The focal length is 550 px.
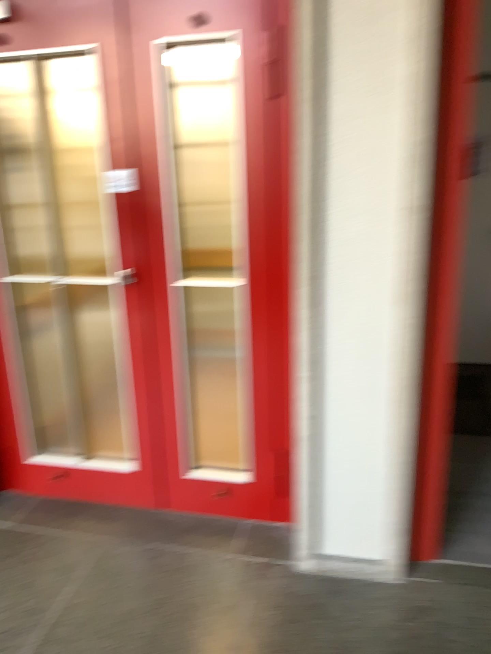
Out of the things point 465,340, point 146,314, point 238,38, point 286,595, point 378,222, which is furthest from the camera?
point 465,340

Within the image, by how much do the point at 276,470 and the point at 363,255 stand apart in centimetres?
104

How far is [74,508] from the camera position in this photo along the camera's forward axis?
101 inches

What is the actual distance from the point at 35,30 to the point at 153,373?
1384 millimetres

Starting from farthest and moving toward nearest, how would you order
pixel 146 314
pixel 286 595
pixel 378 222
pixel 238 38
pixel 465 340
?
pixel 465 340
pixel 146 314
pixel 286 595
pixel 238 38
pixel 378 222

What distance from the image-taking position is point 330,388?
1.92m

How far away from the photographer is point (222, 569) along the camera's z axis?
7.00ft

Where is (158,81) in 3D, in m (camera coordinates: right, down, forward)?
(-0.32, -0.88, 1.98)

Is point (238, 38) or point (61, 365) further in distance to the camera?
point (61, 365)

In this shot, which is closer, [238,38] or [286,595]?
[238,38]

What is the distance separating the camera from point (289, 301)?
6.96ft

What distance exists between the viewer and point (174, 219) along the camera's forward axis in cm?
215

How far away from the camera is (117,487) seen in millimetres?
2555

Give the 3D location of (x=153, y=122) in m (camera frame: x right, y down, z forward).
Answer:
(-0.34, -0.75, 2.02)

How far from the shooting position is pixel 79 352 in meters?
2.64

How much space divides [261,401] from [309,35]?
4.34 ft

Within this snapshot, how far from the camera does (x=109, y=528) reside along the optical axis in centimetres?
240

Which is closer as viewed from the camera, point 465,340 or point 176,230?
point 176,230

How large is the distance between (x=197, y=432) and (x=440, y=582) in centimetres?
163

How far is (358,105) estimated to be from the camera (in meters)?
1.65

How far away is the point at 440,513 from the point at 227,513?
0.89 metres

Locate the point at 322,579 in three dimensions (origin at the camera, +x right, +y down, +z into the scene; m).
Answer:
(0.28, 0.96, 2.07)

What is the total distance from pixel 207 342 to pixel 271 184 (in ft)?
7.91
